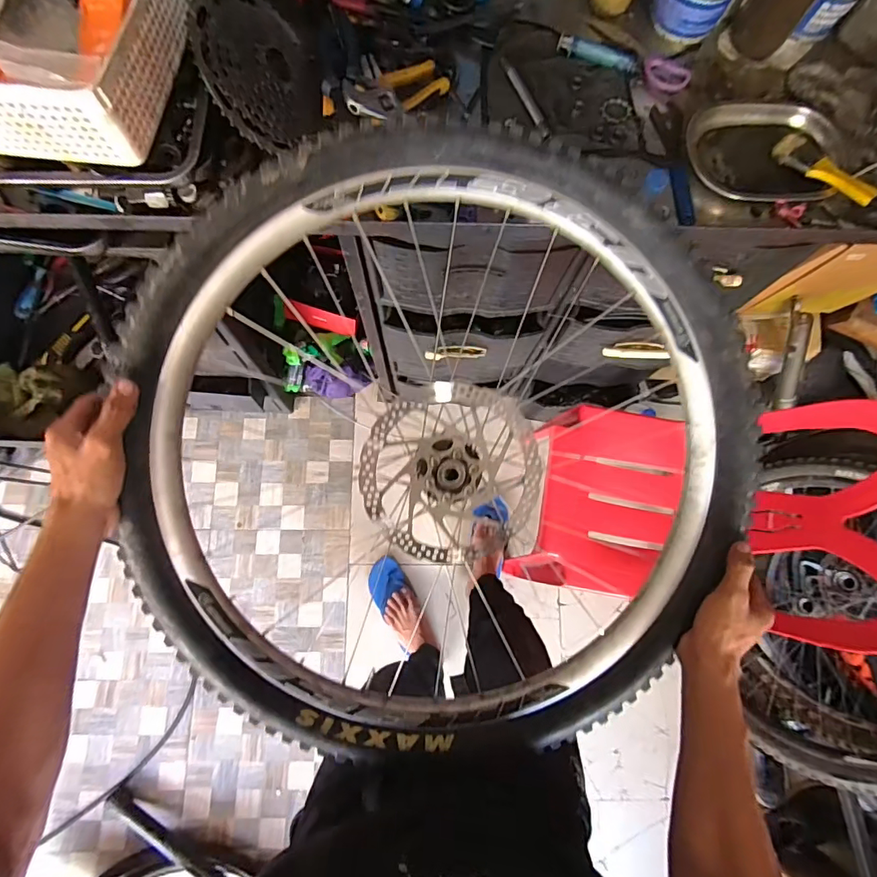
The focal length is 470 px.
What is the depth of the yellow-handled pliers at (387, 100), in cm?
60.9
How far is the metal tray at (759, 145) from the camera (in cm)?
65.4
